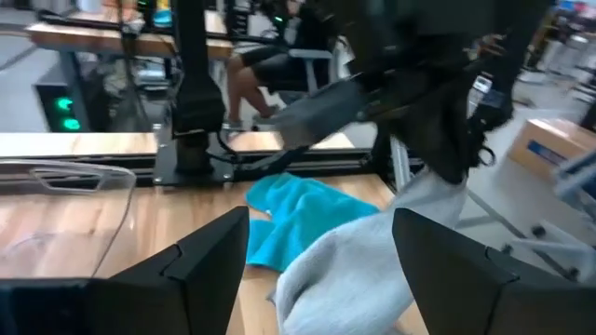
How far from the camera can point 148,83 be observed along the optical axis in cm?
232.5

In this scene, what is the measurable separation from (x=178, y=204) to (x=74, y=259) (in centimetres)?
14.4

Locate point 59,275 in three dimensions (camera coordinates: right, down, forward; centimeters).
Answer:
(-27.5, 12.1, 34.0)

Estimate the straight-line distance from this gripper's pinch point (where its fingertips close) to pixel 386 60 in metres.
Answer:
0.123

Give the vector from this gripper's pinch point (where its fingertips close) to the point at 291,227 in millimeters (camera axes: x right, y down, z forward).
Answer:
(-22, 58, 295)

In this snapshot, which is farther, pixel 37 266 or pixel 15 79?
pixel 15 79

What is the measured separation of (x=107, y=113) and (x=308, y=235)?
1.811 metres

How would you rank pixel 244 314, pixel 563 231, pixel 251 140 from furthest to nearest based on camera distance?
1. pixel 563 231
2. pixel 251 140
3. pixel 244 314

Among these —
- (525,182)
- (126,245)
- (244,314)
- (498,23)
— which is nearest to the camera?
(498,23)

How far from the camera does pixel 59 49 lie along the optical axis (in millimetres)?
1232

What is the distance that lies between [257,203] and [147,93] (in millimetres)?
2211

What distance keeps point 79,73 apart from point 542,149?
10.326ft

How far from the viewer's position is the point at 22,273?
33.6cm

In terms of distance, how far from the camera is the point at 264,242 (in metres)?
0.400

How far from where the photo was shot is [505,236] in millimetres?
1768

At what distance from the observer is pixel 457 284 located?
2.78 inches

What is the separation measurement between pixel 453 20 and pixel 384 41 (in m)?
0.042

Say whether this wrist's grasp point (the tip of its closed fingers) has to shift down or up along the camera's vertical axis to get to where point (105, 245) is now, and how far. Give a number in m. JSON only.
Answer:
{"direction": "down", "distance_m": 0.077}

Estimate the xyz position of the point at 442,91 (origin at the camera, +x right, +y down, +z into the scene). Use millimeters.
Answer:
(85, -47, 179)

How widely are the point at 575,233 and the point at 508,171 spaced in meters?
0.685

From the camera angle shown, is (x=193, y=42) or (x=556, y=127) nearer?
(x=193, y=42)

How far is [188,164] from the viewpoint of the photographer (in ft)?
1.641

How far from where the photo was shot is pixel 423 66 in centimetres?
18.8

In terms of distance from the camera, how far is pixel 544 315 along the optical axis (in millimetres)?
49

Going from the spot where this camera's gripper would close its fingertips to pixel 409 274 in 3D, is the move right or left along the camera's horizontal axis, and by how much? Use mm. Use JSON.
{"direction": "right", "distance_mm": 24}

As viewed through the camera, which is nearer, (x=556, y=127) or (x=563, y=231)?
(x=563, y=231)

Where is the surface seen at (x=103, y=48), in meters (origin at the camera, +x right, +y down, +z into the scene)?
(-0.828, -0.513, 1.260)
